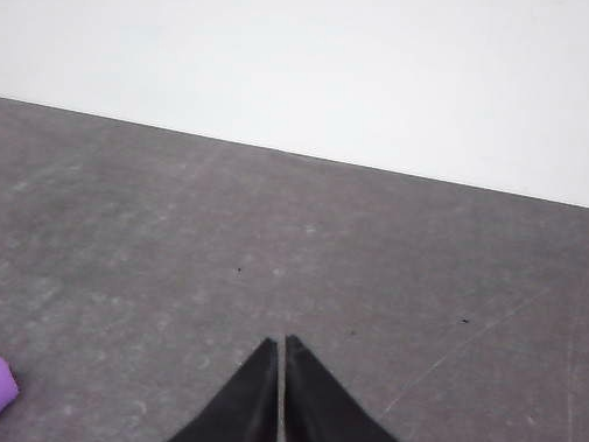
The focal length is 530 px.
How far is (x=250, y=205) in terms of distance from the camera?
0.642m

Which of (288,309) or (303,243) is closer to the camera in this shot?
(288,309)

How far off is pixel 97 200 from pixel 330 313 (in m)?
0.311

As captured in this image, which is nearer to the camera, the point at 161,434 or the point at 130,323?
the point at 161,434

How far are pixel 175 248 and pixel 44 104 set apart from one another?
438 millimetres

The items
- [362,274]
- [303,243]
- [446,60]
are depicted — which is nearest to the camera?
[362,274]

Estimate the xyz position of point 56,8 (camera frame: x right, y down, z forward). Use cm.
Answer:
(-33.8, -30.1, 74.8)

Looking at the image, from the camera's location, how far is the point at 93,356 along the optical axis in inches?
16.63

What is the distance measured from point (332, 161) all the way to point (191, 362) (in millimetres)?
417

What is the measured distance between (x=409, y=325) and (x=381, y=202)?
0.224m

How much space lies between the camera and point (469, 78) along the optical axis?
683 millimetres

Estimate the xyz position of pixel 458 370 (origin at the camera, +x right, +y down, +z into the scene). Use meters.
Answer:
(0.140, 0.128, 0.455)

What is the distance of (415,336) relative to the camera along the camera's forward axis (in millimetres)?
484

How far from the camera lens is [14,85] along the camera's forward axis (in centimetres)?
82.3

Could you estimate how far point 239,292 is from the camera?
0.507 metres

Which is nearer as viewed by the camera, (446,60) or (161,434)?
(161,434)

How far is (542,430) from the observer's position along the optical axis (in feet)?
1.353

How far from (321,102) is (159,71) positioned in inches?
9.43

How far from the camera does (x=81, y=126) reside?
0.774 metres

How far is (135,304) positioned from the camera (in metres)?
0.476

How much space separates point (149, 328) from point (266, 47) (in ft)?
1.404

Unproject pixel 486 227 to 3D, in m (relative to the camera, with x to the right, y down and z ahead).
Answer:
(0.237, 0.009, 0.659)

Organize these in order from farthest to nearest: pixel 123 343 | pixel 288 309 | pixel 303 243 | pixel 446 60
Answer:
pixel 446 60 → pixel 303 243 → pixel 288 309 → pixel 123 343
